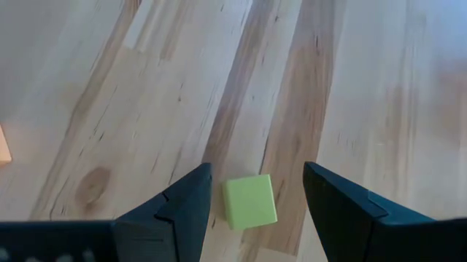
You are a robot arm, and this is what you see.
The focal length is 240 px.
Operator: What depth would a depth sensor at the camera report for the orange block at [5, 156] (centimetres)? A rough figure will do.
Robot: 15
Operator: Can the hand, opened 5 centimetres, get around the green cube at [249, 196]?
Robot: yes
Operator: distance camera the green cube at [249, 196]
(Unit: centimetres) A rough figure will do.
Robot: 15
